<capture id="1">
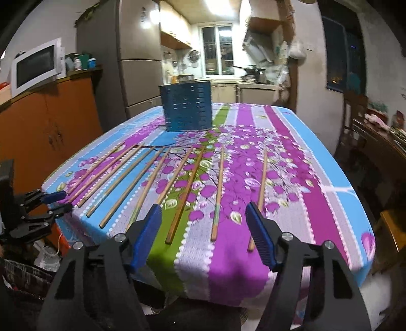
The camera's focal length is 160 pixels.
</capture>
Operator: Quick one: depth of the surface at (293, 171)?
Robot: About 25.1 centimeters from the camera.
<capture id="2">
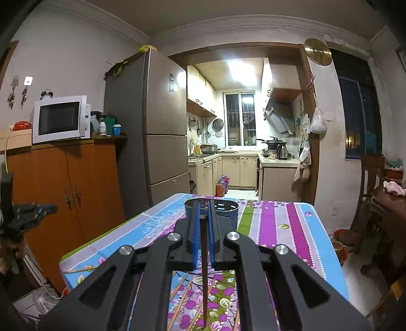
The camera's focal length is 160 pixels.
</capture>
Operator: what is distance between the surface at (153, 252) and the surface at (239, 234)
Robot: Looks like 4.7 centimeters.
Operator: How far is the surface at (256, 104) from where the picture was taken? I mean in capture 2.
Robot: It's about 336.6 centimeters away.
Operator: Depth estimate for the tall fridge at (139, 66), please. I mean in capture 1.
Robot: I'd estimate 92.6 centimeters.
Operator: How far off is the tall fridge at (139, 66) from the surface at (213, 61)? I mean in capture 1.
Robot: About 278.9 centimeters.
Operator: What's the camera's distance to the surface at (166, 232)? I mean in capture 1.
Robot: 17.2 centimeters, roughly.
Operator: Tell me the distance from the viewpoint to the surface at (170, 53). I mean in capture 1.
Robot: Approximately 253.8 centimeters.
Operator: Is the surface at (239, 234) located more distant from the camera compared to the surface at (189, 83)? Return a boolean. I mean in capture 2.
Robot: False
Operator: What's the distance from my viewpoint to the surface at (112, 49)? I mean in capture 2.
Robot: 108.0 centimeters, roughly.
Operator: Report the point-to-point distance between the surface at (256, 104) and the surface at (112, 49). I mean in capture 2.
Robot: Estimated: 320.8 centimeters.
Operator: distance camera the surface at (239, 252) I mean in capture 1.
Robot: Looks like 14.4 centimeters.
